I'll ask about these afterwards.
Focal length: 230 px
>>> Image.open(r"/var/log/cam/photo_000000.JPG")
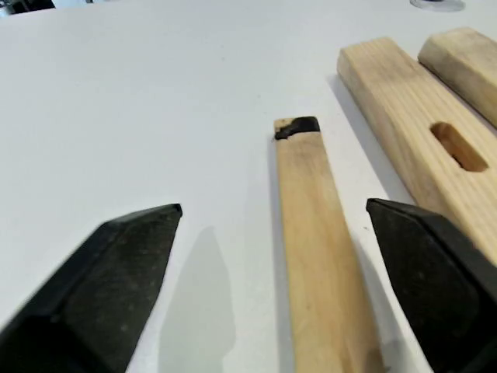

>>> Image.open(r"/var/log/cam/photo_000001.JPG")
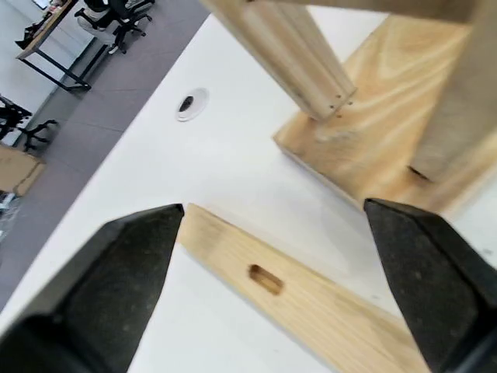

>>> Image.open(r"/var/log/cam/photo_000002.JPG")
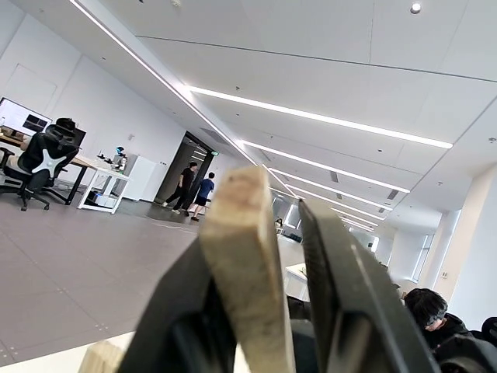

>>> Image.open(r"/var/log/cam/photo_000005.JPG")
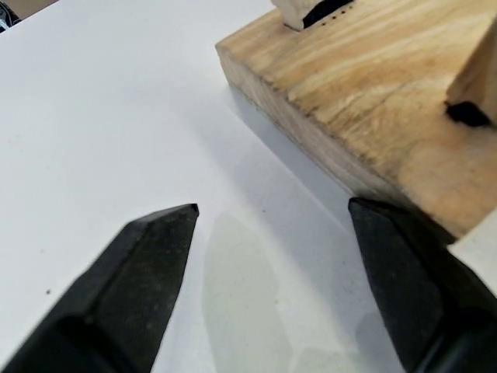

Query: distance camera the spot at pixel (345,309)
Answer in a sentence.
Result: Looking through the camera, the spot at pixel (345,309) is about 87 millimetres away.
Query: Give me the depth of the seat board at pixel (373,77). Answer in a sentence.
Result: The camera is separated from the seat board at pixel (373,77) by 90 millimetres.
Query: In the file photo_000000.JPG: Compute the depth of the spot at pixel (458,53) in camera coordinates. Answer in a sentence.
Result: Seen from the camera, the spot at pixel (458,53) lies at a depth of 154 millimetres.
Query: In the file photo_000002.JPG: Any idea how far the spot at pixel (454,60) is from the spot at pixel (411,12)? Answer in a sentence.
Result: A straight line from the spot at pixel (454,60) to the spot at pixel (411,12) would be 508 millimetres long.
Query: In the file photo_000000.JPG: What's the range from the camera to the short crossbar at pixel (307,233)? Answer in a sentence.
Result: The distance between the lens and the short crossbar at pixel (307,233) is 101 millimetres.
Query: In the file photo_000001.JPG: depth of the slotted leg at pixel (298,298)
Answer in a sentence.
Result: The depth of the slotted leg at pixel (298,298) is 155 millimetres.
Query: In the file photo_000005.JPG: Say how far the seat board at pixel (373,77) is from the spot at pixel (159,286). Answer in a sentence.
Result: distance from the seat board at pixel (373,77) to the spot at pixel (159,286) is roughly 104 millimetres
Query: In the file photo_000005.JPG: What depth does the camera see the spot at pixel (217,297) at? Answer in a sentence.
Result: The image puts the spot at pixel (217,297) at a depth of 97 millimetres.
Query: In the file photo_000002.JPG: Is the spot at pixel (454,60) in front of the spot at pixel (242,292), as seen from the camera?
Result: No
